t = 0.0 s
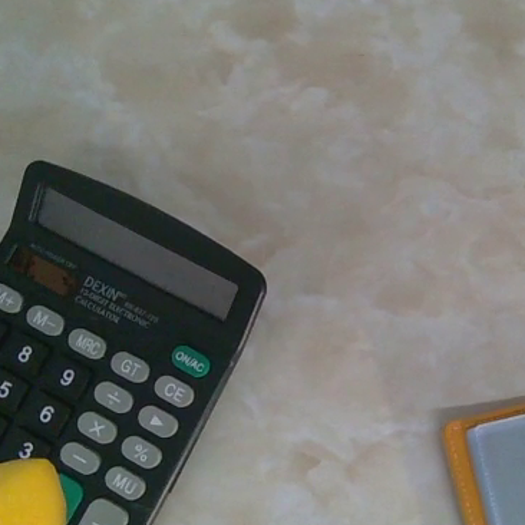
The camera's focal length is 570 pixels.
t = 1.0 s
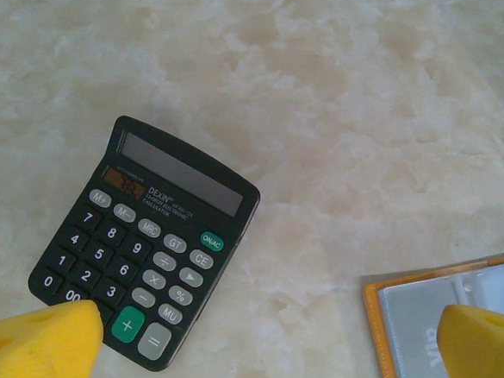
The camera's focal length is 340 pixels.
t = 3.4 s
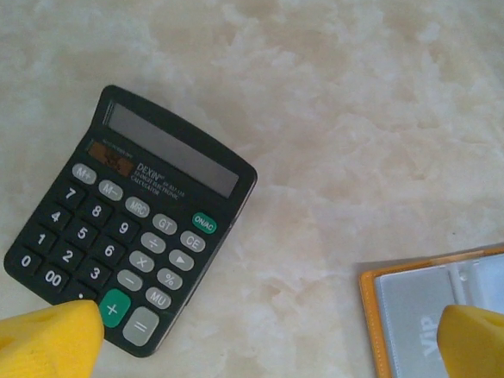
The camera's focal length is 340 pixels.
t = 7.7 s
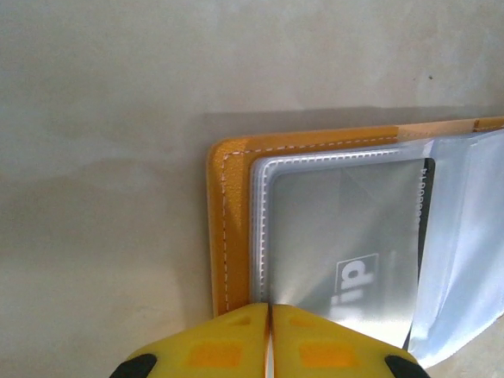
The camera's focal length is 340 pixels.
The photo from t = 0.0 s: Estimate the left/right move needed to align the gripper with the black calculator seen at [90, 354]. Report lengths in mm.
Left: 106 mm
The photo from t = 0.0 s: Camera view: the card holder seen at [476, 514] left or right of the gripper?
Right
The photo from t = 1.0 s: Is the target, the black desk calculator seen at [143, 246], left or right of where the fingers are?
Left
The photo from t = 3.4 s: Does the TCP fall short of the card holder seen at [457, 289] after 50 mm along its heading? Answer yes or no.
Yes
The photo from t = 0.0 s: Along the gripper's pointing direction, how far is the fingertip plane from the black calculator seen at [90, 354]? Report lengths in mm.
130 mm
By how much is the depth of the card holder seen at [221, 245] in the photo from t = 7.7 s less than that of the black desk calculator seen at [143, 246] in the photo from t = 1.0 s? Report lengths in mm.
151 mm
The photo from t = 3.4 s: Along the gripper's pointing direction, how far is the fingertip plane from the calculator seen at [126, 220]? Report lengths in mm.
121 mm
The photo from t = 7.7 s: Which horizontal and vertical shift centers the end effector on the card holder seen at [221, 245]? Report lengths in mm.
Left: 12 mm and up: 25 mm
